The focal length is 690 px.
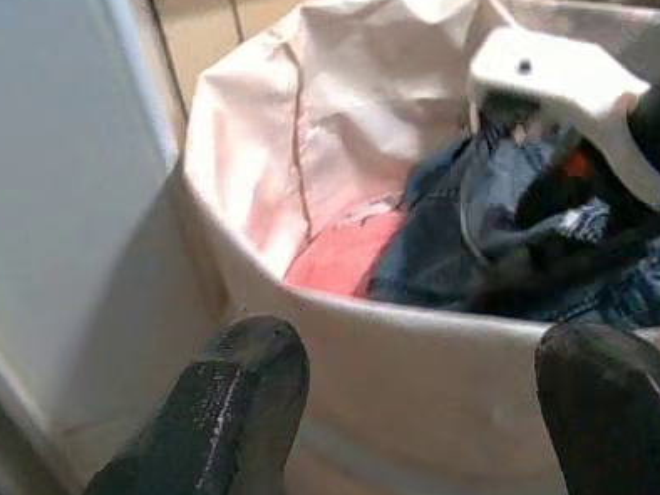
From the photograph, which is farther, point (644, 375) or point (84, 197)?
point (84, 197)

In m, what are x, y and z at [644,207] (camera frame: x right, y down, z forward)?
(0.141, -0.018, 0.299)

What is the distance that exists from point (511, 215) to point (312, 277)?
0.168 meters

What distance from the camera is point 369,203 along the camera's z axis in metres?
0.566

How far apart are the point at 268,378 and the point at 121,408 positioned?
423 mm

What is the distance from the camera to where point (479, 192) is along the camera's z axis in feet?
1.261

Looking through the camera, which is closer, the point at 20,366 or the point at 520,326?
the point at 520,326

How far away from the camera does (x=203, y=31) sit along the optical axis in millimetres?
557

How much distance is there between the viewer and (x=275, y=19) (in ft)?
1.856

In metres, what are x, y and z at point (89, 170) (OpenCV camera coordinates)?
(-0.121, -0.038, 0.351)

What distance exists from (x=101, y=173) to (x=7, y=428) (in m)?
0.206

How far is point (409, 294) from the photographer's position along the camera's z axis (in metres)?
0.401

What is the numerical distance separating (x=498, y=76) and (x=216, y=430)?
0.874ft

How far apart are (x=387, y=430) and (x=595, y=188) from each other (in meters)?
0.147

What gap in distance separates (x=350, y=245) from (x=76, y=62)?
23.6 centimetres

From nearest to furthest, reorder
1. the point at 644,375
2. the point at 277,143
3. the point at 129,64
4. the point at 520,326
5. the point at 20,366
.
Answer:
1. the point at 644,375
2. the point at 520,326
3. the point at 129,64
4. the point at 20,366
5. the point at 277,143

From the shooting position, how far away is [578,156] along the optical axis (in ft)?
1.011

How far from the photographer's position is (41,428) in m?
0.456

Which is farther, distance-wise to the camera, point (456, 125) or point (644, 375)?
point (456, 125)

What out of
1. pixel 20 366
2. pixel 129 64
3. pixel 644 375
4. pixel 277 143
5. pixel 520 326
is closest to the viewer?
pixel 644 375

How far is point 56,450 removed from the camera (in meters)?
0.474

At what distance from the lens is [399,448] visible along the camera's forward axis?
315 mm

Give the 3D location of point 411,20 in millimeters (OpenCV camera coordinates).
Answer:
(63, -172, 527)
